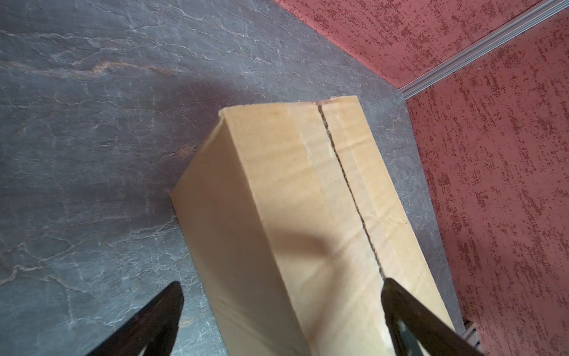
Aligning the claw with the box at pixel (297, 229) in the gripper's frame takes one centimetre to the right and two centimetres up.
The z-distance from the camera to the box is ten centimetres.
